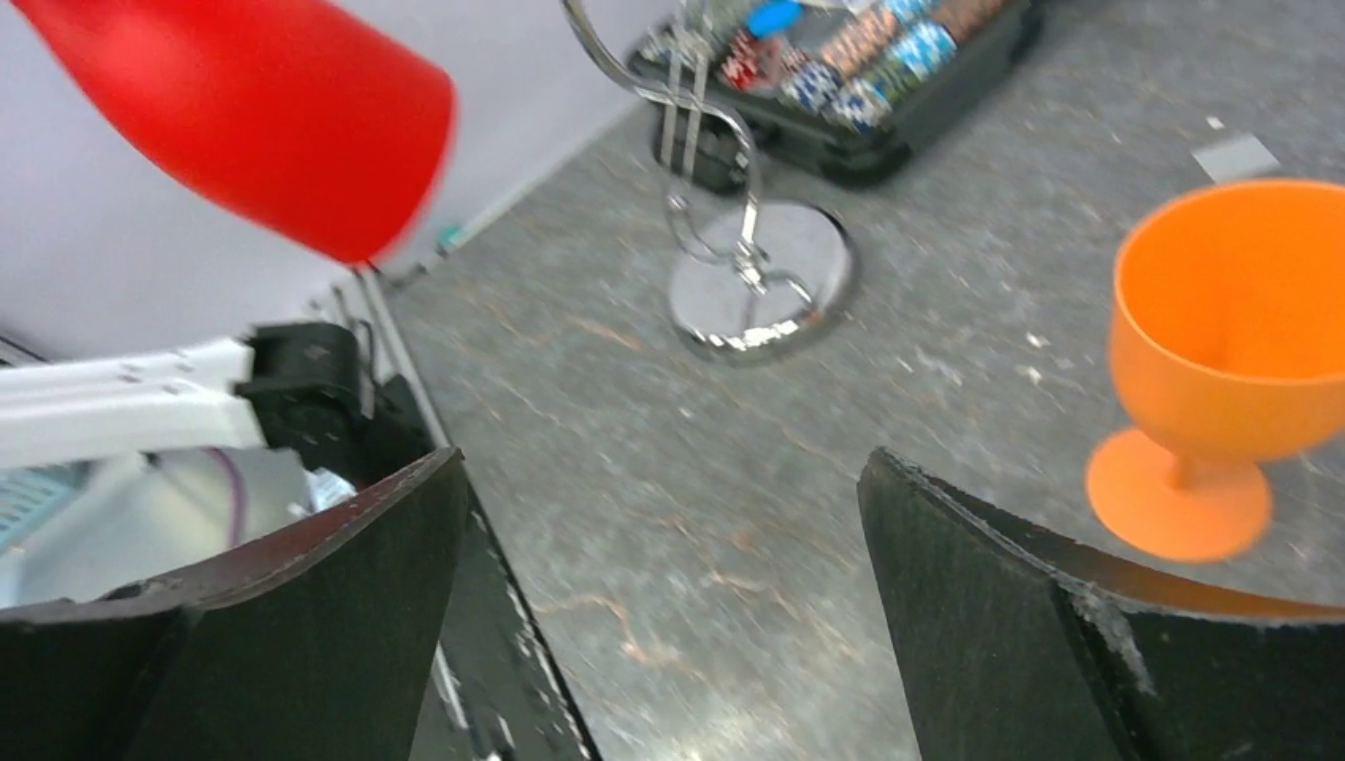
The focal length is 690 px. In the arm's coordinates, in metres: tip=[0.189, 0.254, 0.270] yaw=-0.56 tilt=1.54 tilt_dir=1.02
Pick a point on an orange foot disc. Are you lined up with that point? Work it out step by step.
Orange foot disc: pixel (1193, 523)
Where the gripper would land if it went straight down: (859, 706)
Error right in the image ≈ 0.171 m
Error up in the image ≈ 0.066 m
Image right, in the arm's axes = (cos(yaw), sin(yaw)) = (cos(-0.56), sin(-0.56)) = (0.847, -0.531)
Image up, in the arm's axes = (-sin(yaw), cos(yaw)) = (0.531, 0.847)
Move = error right · image right + error up · image up = 0.171 · (0.847, -0.531) + 0.066 · (0.531, 0.847) = (0.180, -0.035) m
Goal = tip + move = (0.189, 0.254) + (0.180, -0.035) = (0.369, 0.219) m
Length of the move = √(0.180² + (-0.035)²) = 0.183 m
Lined up (within 0.02 m)? 0.183 ≥ 0.02, so no
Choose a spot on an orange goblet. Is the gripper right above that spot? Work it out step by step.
Orange goblet: pixel (1230, 262)
Where the gripper would land if it went straight down: (859, 706)
Error right in the image ≈ 0.179 m
Error up in the image ≈ 0.112 m
Image right, in the arm's axes = (cos(yaw), sin(yaw)) = (cos(-0.56), sin(-0.56)) = (0.847, -0.531)
Image up, in the arm's axes = (-sin(yaw), cos(yaw)) = (0.531, 0.847)
Move = error right · image right + error up · image up = 0.179 · (0.847, -0.531) + 0.112 · (0.531, 0.847) = (0.211, 0.000) m
Goal = tip + move = (0.189, 0.254) + (0.211, 0.000) = (0.400, 0.254) m
Length of the move = √(0.211² + 0.000²) = 0.211 m
Lined up (within 0.02 m)? 0.211 ≥ 0.02, so no
